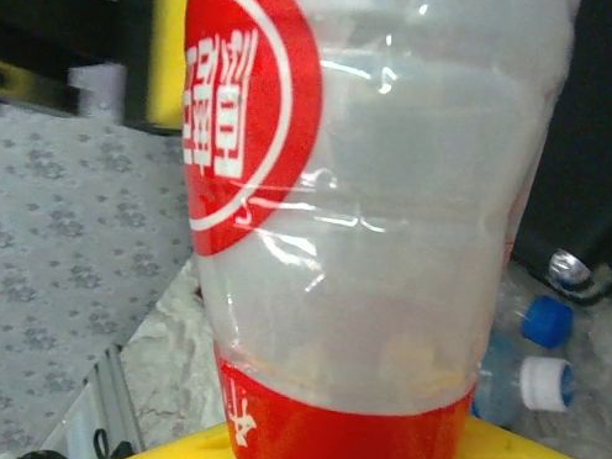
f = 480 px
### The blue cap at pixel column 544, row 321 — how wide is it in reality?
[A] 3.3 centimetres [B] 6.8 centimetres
[A]

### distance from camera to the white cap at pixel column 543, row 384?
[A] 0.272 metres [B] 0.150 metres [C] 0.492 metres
[A]

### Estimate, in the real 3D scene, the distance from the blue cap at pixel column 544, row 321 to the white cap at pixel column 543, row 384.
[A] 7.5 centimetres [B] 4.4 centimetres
[B]

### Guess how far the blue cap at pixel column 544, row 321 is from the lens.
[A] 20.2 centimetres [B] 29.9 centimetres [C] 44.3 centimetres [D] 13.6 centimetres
[B]

